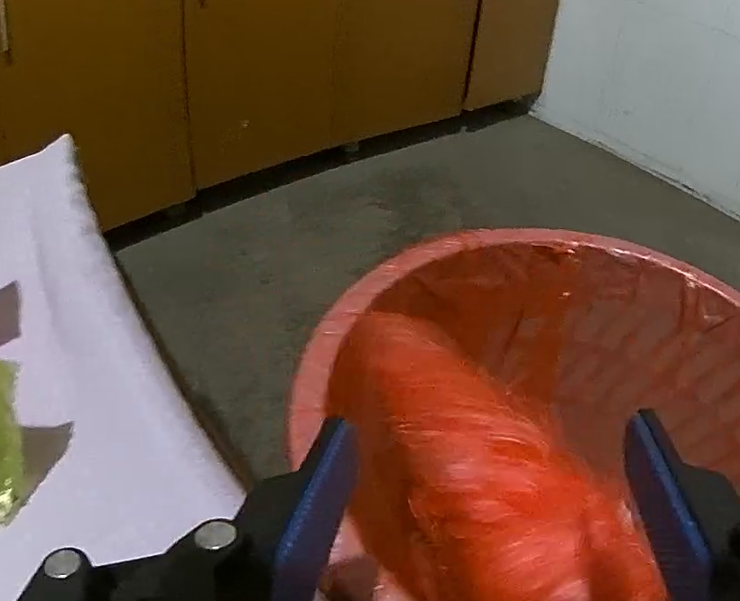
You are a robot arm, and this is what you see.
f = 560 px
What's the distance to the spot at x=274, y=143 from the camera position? 1210 mm
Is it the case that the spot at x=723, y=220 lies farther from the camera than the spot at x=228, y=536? Yes
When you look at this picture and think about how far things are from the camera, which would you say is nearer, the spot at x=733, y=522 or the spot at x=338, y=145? The spot at x=733, y=522
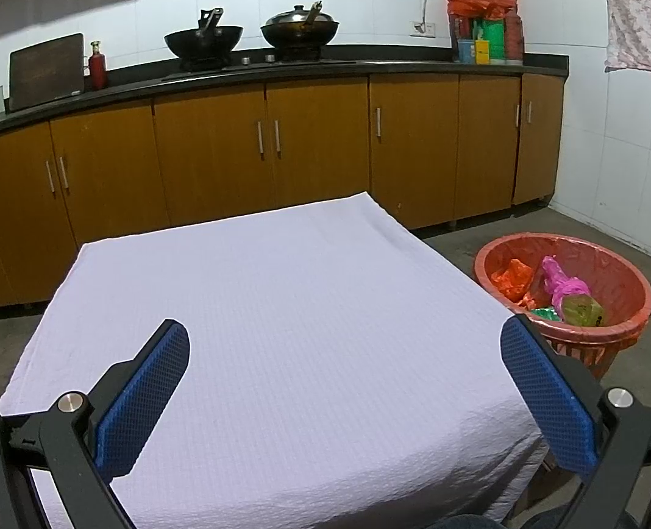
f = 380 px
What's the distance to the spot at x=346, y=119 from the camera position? 1236 mm
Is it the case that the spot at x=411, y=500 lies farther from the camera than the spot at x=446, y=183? No
